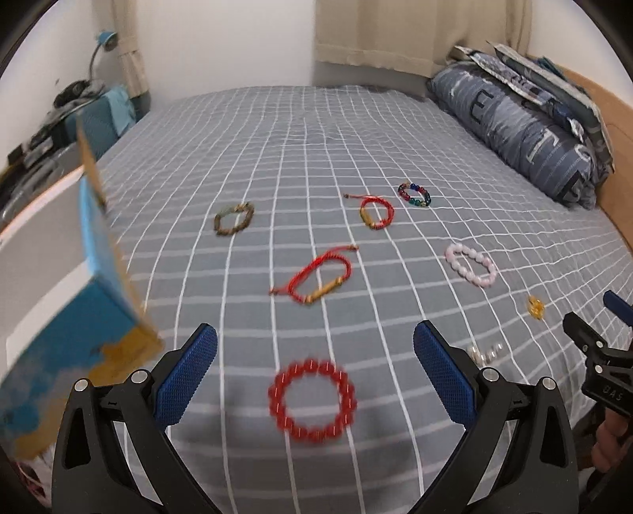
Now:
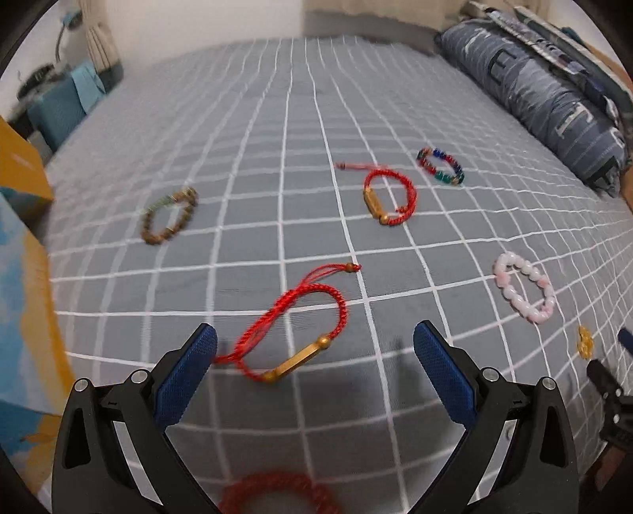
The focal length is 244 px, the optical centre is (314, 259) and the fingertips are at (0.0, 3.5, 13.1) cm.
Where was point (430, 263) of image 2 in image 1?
[400, 248]
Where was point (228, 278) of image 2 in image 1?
[281, 253]
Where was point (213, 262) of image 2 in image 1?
[270, 245]
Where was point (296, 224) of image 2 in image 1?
[320, 228]
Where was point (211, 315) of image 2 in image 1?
[272, 271]
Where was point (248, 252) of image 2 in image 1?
[292, 240]
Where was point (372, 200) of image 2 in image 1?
[365, 215]
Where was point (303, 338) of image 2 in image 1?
[327, 280]
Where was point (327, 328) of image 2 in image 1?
[340, 274]
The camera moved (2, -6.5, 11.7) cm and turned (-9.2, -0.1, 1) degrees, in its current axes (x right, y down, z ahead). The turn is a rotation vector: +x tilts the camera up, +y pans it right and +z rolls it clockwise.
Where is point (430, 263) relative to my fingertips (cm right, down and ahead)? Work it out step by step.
Match in image 1: (400, 248)
Lens distortion: small
Without the rotation = (400, 248) rotated by (9.2, 0.1, -1) degrees = (402, 207)
Parallax in y = 207 - 263 = -56 px
Pixels from centre = 207 - 259 = -52 px
Depth = (focal length · move down - pixels from centre · move ahead) / parallax = (244 · (-6.5) - (-52) · 11.7) / (-56) = (-1586 - (-608.4)) / (-56) = -977.6 / (-56) = 17.5 cm
Right of the camera ≈ 9.0 cm
Down from the camera ≈ 0.3 cm
Offset = (right, down, depth) - fingertips = (9.0, 0.3, 17.5) - (0.0, 3.5, 13.1) = (9.0, -3.2, 4.4) cm
Would the fingertips close on that exact spot? no
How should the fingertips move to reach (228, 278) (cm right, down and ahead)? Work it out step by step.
Match in image 1: (281, 253)
Lens distortion: small
Without the rotation = (281, 253) rotated by (9.2, 0.1, -1) degrees = (280, 214)
Parallax in y = 214 - 278 = -64 px
Pixels from centre = 214 - 259 = -45 px
Depth = (focal length · move down - pixels from centre · move ahead) / parallax = (244 · (-6.5) - (-45) · 11.7) / (-64) = (-1586 - (-526.5)) / (-64) = -1059.5 / (-64) = 16.6 cm
Right of the camera ≈ -6.2 cm
Down from the camera ≈ 1.3 cm
Offset = (right, down, depth) - fingertips = (-6.2, 1.3, 16.6) - (0.0, 3.5, 13.1) = (-6.2, -2.2, 3.5) cm
Would the fingertips close on that exact spot? no
